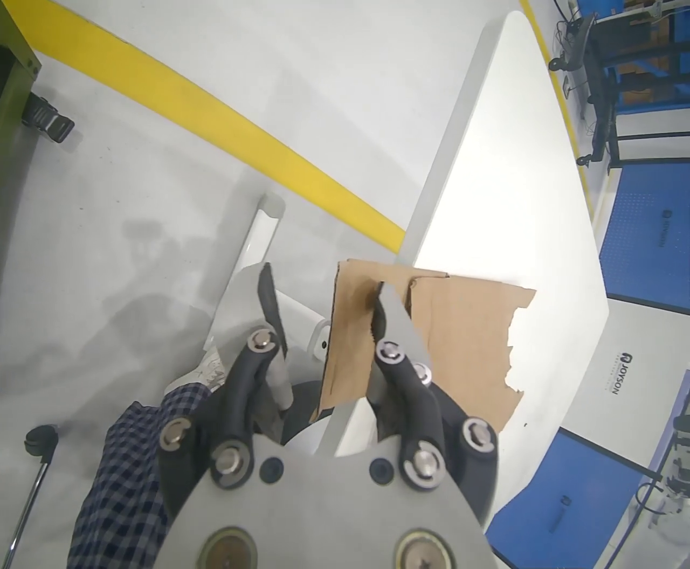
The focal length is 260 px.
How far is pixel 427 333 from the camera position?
0.150m

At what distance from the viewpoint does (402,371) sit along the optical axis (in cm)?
8.0

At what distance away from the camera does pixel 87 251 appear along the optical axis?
501 millimetres

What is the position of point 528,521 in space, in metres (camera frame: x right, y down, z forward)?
(1.779, 2.084, 2.088)

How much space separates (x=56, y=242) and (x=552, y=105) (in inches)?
30.35

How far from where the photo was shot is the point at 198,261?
0.619m

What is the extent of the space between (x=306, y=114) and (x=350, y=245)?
39.6cm

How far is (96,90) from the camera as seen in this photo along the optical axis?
449 mm

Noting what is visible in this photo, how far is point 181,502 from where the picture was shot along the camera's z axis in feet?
0.184

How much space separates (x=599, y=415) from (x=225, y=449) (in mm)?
3572

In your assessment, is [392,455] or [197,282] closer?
[392,455]

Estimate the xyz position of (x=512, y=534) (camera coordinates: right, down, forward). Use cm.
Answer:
(169.2, 227.2, 215.5)

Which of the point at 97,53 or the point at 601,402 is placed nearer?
the point at 97,53

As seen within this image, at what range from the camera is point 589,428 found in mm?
2258

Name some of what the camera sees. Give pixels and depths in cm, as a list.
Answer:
- carton [459, 333]: 16.8 cm

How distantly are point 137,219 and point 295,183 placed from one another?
1.275 ft

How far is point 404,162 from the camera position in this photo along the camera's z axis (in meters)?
0.914
